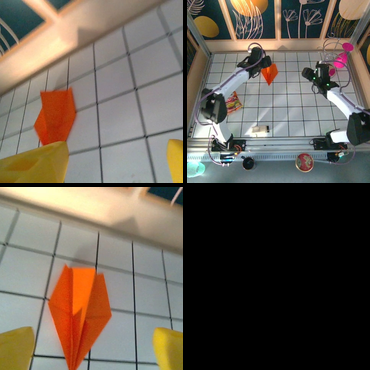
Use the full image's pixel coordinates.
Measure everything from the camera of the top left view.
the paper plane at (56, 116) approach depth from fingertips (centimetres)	25
